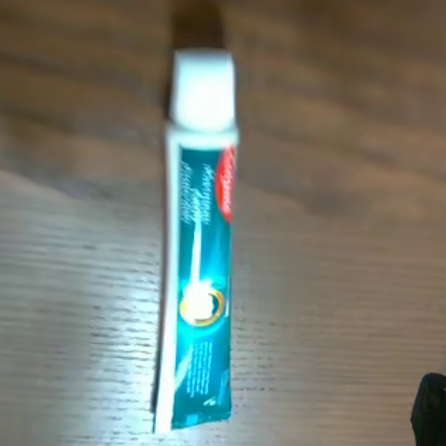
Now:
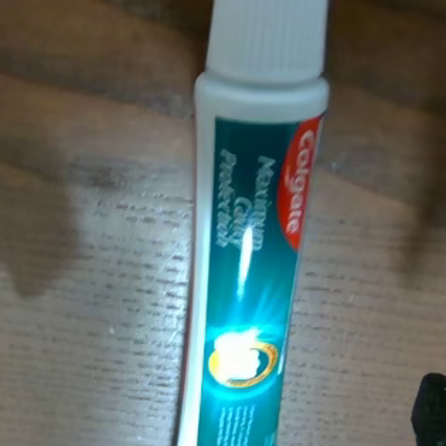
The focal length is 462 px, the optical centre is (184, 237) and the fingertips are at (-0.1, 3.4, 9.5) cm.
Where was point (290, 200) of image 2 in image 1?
[224, 193]
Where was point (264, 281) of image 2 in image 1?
[211, 245]
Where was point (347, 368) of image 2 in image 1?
[274, 320]
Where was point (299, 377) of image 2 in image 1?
[241, 330]
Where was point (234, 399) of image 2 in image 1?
[198, 336]
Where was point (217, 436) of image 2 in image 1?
[188, 371]
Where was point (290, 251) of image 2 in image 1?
[227, 225]
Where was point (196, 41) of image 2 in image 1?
[164, 106]
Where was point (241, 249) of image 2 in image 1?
[196, 224]
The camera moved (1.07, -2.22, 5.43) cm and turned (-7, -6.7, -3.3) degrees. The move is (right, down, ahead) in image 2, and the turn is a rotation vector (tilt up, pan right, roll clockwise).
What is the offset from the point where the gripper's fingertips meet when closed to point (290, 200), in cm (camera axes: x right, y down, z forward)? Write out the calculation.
In image 1: (224, 193)
Lens distortion: small
With the camera's turn undone = (224, 193) rotated by (7, 6.7, 3.3) degrees = (285, 138)
Shift in y = 138 - 200 = -62 px
Pixels from centre = 138 - 237 = -99 px
Depth = (focal length * move down - pixels from centre * move ahead) / shift = (462 * (-2.22) - (-99) * 5.43) / (-62) = (-1025.64 - (-537.57)) / (-62) = -488.07 / (-62) = 7.9 cm
Right of the camera = (x - centre x) * depth / focal length = (290 - 184) * 7.9 / 462 = 1.8 cm
Down from the camera = (y - centre y) * depth / focal length = (200 - 237) * 7.9 / 462 = -0.6 cm
From the fingertips = (right, down, depth) - fingertips = (1.8, -0.6, 7.9) - (-0.1, 3.4, 9.5) = (1.9, -4.0, -1.6) cm
Between the fingers? no
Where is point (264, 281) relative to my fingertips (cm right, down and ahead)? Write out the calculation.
In image 1: (211, 245)
Lens distortion: small
With the camera's turn undone = (211, 245) rotated by (7, 6.7, 3.3) degrees = (267, 191)
Shift in y = 191 - 281 = -90 px
Pixels from centre = 191 - 237 = -46 px
Depth = (focal length * move down - pixels from centre * move ahead) / shift = (462 * (-2.22) - (-46) * 5.43) / (-90) = (-1025.64 - (-249.78)) / (-90) = -775.86 / (-90) = 8.6 cm
Right of the camera = (x - centre x) * depth / focal length = (264 - 184) * 8.6 / 462 = 1.5 cm
Down from the camera = (y - centre y) * depth / focal length = (281 - 237) * 8.6 / 462 = 0.8 cm
From the fingertips = (right, down, depth) - fingertips = (1.5, 0.8, 8.6) - (-0.1, 3.4, 9.5) = (1.6, -2.6, -0.9) cm
Between the fingers? no
